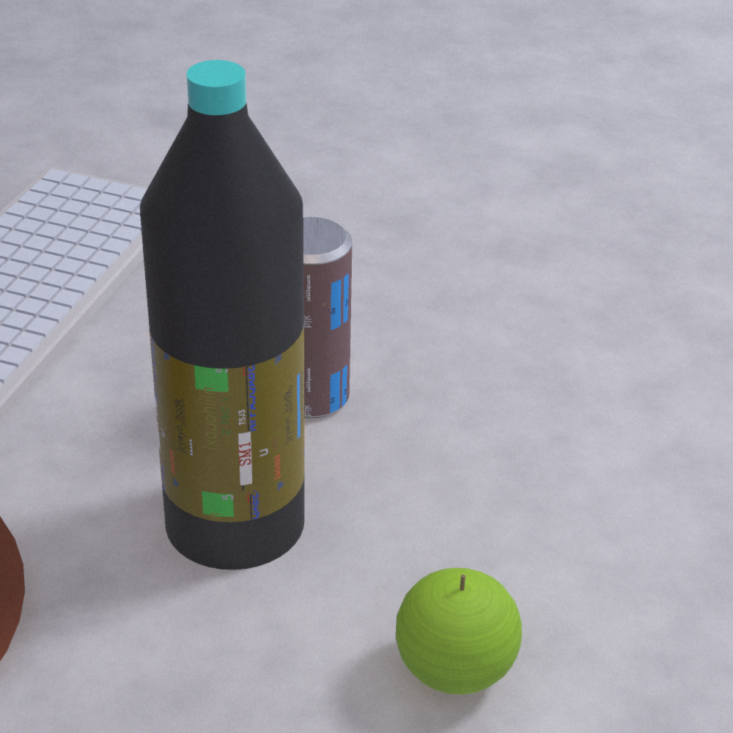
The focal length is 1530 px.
Q: what's the real distance the bottle located at <226, 331> to pixel <259, 548>
Use inches.
A: About 6.5 in
Q: what's the real distance pixel <108, 641> to pixel <146, 422>
Use inches.
A: About 7.8 in
Q: what's the real distance pixel <298, 180> to pixel <94, 279>
Use inches.
A: About 9.1 in
Q: what's the real distance pixel <124, 232> to pixel <7, 324>
Use inches.
A: About 5.6 in
Q: distance camera the bottle located at <226, 331>
Use inches.
A: About 32.4 in
Q: Which is closer: pixel <108, 641>, pixel <124, 232>?
A: Pixel <108, 641>
Q: Looking at this photo, what's the depth of pixel <259, 548>? Use inches.
A: About 36.5 in
